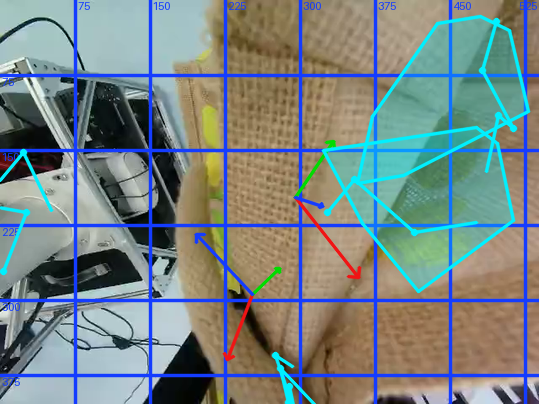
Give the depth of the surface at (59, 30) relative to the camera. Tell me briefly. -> Approximately 0.67 m.
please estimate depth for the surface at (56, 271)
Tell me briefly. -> About 0.50 m from the camera.
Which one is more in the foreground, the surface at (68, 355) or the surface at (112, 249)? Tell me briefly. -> The surface at (112, 249), it seems.
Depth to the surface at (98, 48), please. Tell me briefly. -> About 0.71 m from the camera.
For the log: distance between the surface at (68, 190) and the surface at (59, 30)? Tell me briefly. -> It comes to 0.76 m.
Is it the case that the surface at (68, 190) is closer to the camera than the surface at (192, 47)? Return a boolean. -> true
